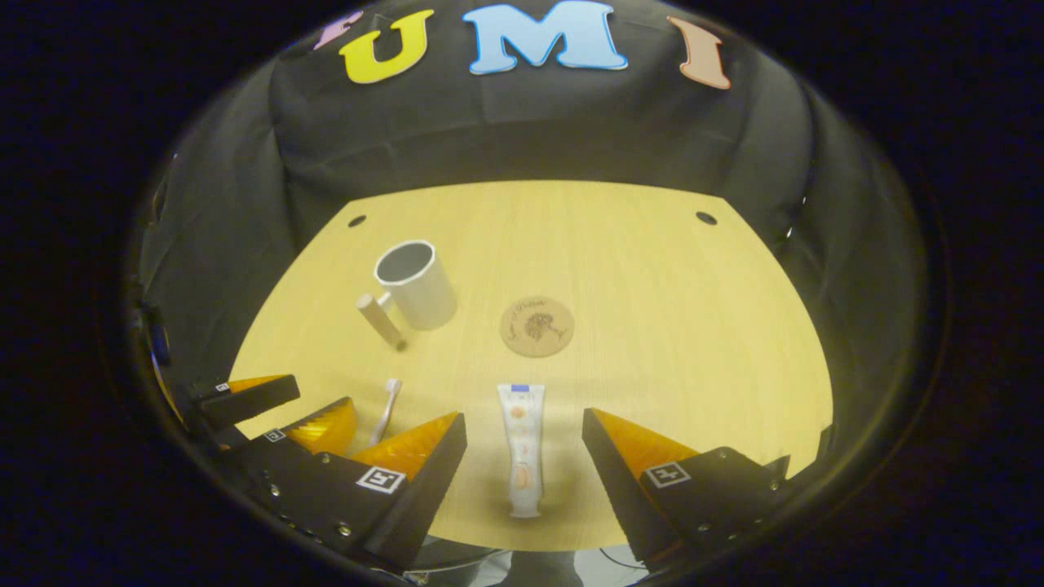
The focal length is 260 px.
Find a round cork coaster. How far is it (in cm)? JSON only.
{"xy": [538, 319], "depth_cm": 33.2}
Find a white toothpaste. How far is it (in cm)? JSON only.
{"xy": [519, 396], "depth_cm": 25.8}
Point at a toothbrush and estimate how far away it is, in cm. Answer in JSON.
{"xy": [393, 386], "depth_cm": 27.3}
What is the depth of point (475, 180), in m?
0.60
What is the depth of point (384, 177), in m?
0.59
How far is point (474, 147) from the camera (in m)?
0.51
